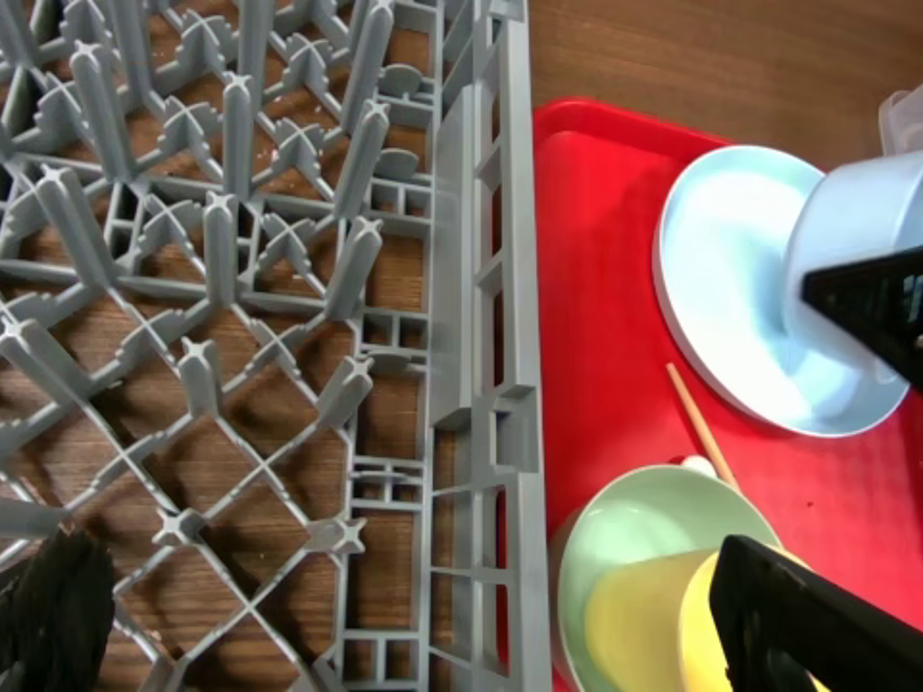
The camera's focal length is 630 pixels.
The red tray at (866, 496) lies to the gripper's right.
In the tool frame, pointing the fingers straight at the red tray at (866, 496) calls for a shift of 26.4 centimeters to the right and 16.3 centimeters down.
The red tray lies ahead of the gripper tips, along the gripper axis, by 21.4 centimeters.
